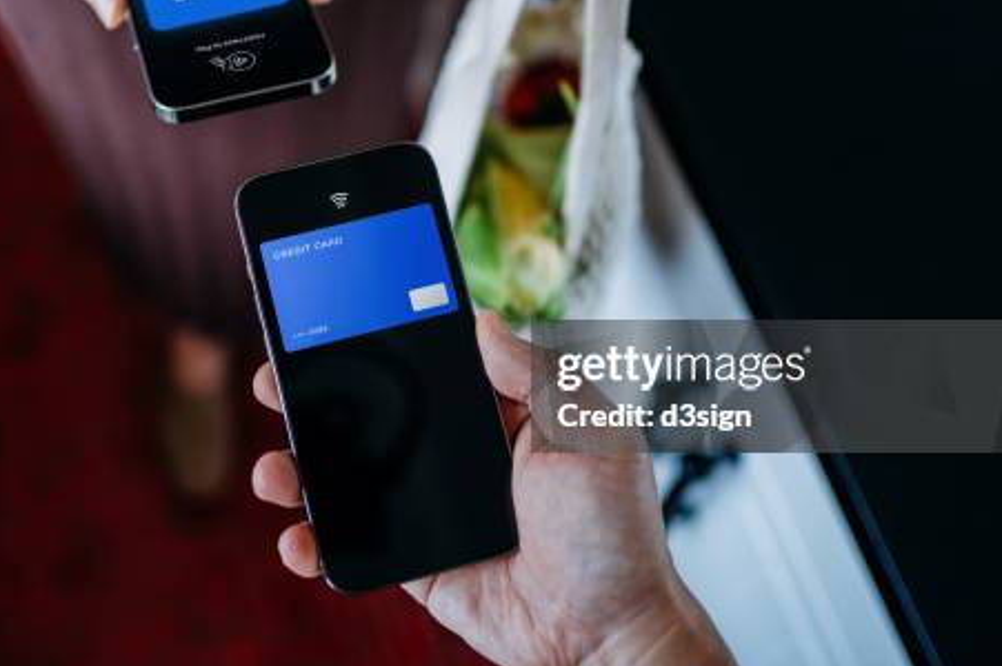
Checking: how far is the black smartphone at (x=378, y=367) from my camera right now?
53.5 centimeters

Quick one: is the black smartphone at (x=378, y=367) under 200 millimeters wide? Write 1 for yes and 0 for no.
1

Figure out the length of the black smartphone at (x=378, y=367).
13.8 centimeters

